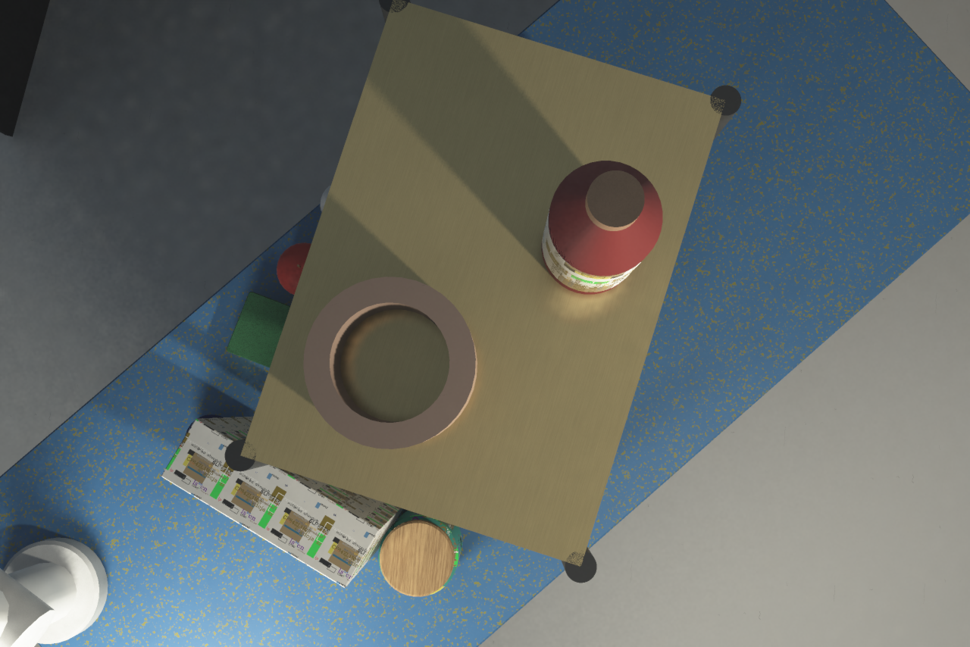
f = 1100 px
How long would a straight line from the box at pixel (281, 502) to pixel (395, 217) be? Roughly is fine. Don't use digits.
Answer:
Three hundred forty-five millimetres
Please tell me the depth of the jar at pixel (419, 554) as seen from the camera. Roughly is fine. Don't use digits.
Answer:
One thousand one hundred eleven millimetres
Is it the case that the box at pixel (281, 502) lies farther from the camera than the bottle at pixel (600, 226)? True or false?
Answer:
True
